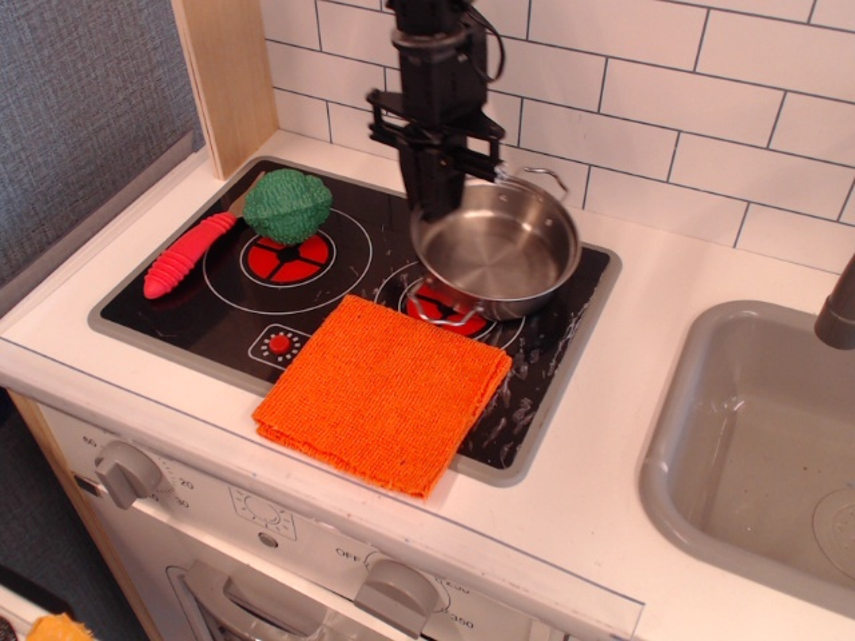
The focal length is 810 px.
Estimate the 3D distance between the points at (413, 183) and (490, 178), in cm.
5.7
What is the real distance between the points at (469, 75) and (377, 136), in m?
0.076
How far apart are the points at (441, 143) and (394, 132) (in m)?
0.033
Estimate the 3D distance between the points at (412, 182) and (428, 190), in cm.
1.3
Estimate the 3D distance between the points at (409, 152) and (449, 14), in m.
0.083
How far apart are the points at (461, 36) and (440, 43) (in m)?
0.016
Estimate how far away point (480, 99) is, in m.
0.474
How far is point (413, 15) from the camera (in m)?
0.426
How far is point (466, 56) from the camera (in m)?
0.451
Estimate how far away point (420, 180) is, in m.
0.494
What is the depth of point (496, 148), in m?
0.447
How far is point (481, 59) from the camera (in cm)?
46.1
